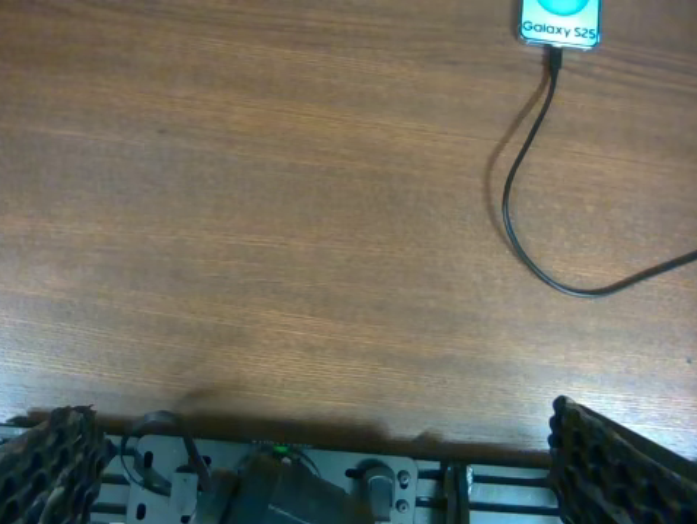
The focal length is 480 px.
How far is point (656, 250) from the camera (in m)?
0.40
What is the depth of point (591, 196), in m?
0.40
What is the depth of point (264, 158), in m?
0.38
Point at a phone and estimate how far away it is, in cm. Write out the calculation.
Position in the image: (559, 22)
Endpoints: (519, 24), (600, 24)
Apparent size = 600 - 519 = 81 px
Physical size ≈ 7.0 cm
Depth = focal length × physical size / apparent size = 480 × 7.0 / 81 = 41.5 cm
